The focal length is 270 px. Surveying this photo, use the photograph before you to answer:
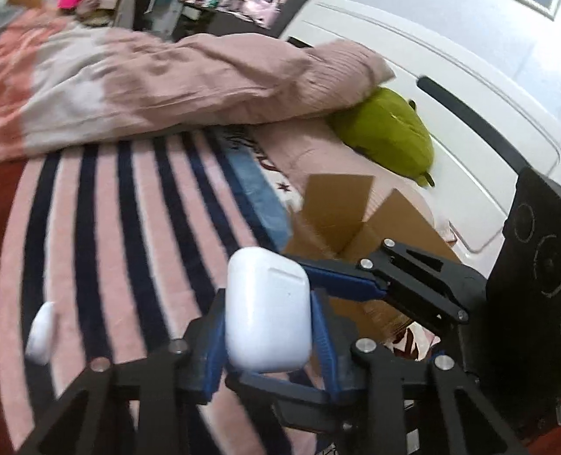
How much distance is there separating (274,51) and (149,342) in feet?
1.81

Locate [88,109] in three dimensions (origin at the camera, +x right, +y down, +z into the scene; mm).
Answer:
(-316, -197, 327)

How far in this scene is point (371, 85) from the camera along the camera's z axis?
0.63 metres

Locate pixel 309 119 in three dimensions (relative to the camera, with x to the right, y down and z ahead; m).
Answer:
(0.082, -0.304, 0.707)

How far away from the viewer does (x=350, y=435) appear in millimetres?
66

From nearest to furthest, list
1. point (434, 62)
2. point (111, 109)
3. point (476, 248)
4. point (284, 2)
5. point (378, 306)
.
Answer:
point (378, 306) < point (111, 109) < point (476, 248) < point (434, 62) < point (284, 2)

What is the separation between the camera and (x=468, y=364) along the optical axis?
8.9 centimetres

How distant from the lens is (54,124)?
0.961ft

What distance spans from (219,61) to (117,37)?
0.886 ft

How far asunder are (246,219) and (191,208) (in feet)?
0.31

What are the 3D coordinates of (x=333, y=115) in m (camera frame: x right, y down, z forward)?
(0.159, -0.331, 0.736)

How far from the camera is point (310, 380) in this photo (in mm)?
289

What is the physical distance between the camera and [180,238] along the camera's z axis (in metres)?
0.35

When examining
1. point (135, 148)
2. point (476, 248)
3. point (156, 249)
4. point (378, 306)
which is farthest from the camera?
point (476, 248)

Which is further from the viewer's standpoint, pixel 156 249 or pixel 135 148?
pixel 135 148

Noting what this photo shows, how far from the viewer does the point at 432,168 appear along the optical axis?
723 mm

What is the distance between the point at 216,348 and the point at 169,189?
1.239 ft

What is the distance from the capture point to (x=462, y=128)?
25.31 inches

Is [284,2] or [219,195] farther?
[284,2]

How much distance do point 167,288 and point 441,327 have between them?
10.97 inches

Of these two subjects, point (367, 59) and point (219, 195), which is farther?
point (367, 59)

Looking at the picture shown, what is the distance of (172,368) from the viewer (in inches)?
2.60

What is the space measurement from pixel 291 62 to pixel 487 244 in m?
0.70
